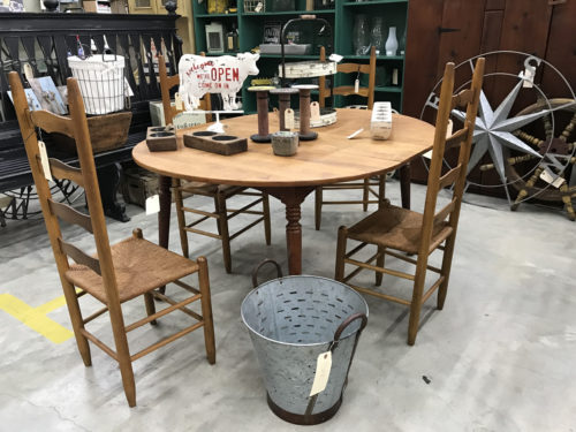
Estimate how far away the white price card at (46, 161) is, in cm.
152.6
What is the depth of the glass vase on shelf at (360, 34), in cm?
436.3
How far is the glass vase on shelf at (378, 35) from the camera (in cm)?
432.4
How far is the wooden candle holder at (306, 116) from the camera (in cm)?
218.4
